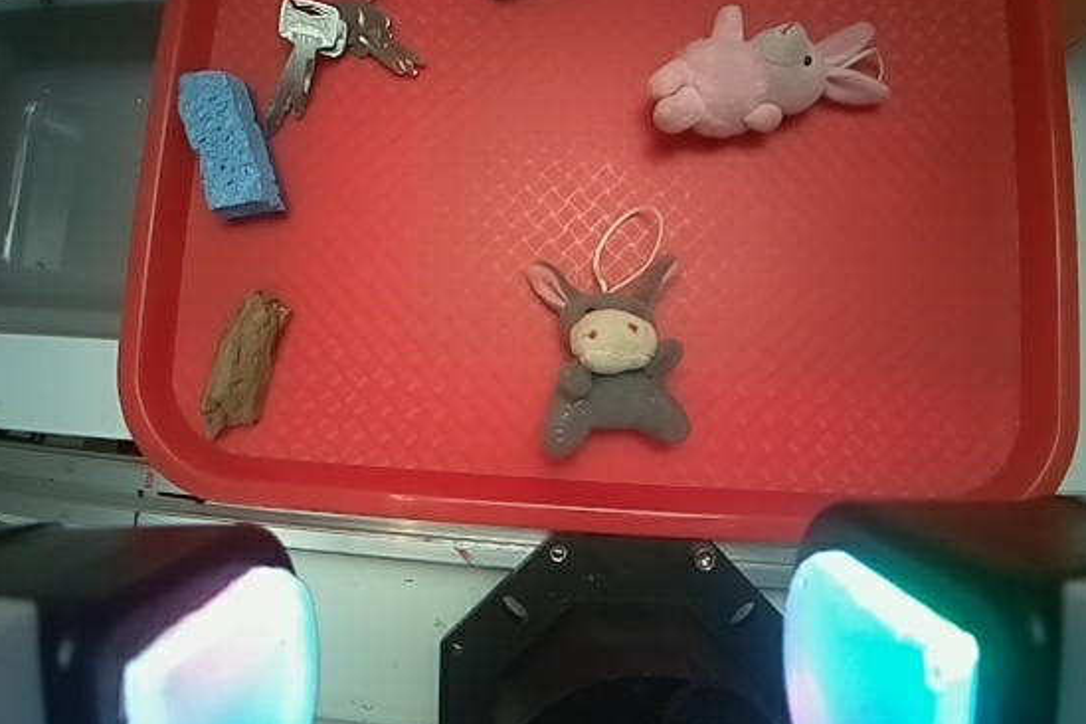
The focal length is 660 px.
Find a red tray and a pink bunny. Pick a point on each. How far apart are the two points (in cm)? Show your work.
Red tray: at (1035, 240), depth ≈ 27.1 cm
Pink bunny: at (758, 78), depth ≈ 26.0 cm
Difference in the image plane ≈ 14.3 cm
Depth difference = 27.1 − 26.0 = 1.1 cm
Total distance = √(difference in the image plane² + depth difference²) = √(14.3² + 1.1²) = 14.3 cm
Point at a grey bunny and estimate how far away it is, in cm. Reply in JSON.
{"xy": [612, 357], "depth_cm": 24.5}
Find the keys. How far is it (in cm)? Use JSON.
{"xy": [333, 34], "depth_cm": 28.9}
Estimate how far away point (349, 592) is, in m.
0.280
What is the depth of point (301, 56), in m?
0.290
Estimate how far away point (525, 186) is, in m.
0.285
